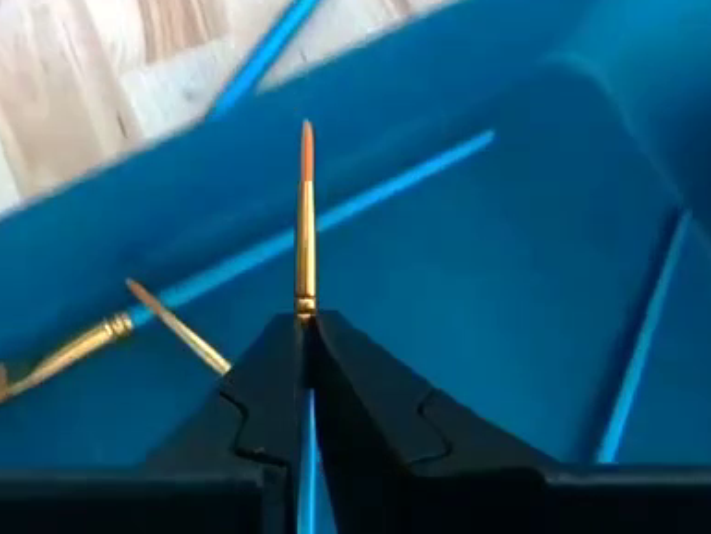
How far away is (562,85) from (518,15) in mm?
53

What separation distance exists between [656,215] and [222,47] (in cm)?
15.4

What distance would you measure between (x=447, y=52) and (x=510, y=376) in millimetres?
100

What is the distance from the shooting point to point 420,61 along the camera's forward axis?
6.28 inches

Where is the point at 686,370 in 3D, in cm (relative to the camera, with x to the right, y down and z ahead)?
(10.3, 3.2, 20.9)

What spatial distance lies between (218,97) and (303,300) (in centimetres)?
11.0

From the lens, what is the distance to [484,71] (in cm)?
18.7

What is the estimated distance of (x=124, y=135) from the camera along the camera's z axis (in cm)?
18.5

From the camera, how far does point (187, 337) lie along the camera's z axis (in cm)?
17.8

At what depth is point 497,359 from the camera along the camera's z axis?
0.20 meters

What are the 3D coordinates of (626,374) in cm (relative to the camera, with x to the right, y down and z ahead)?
(8.3, 3.3, 20.4)

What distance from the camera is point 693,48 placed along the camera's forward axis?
0.19 metres

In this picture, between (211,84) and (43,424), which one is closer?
(43,424)

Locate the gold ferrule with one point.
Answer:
[303,291]

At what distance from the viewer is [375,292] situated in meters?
0.19

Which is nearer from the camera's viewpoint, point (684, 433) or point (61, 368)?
point (61, 368)

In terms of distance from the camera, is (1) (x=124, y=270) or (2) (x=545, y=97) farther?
(2) (x=545, y=97)

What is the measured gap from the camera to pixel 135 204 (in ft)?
0.47
